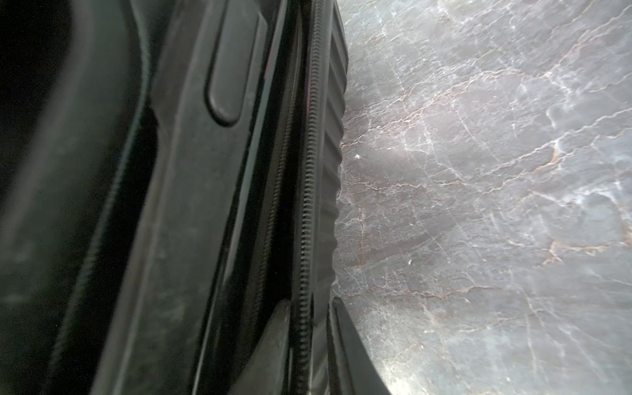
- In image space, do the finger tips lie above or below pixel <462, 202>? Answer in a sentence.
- In the picture, the finger tips are below pixel <462, 202>.
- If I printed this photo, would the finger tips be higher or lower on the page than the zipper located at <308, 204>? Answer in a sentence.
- In the photo, the finger tips appear lower than the zipper located at <308, 204>.
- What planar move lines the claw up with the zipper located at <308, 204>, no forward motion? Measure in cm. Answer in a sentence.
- The sideways and vertical offset from the gripper's axis to the zipper located at <308, 204> is 0.2 cm left and 4.5 cm up.
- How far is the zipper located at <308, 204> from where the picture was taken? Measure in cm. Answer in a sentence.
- In this image, the depth of the zipper located at <308, 204> is roughly 8.7 cm.
